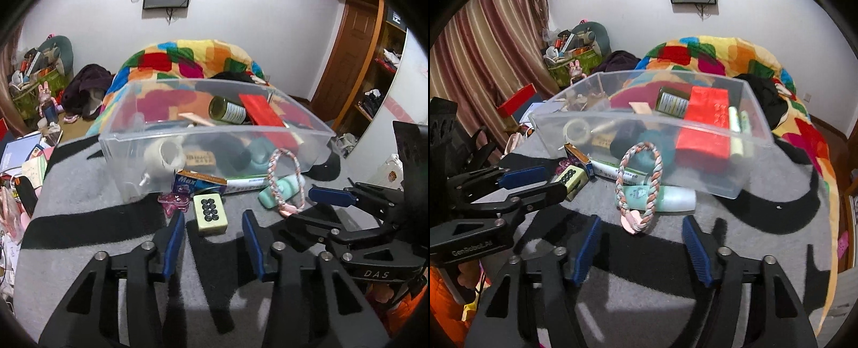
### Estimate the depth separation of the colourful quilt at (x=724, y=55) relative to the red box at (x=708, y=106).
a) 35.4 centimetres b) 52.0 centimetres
a)

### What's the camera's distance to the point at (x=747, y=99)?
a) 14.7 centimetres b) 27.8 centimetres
a)

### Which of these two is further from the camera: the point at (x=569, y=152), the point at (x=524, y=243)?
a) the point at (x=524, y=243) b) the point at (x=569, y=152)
b)

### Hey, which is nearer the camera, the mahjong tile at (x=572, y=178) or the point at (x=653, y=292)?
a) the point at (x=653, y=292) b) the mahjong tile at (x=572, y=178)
a)

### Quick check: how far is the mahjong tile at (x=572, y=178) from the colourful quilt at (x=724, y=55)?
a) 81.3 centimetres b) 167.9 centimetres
a)

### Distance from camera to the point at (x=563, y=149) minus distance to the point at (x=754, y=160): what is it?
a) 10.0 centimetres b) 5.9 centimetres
a)

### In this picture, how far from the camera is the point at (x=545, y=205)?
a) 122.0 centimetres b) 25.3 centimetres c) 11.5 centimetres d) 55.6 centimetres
c)

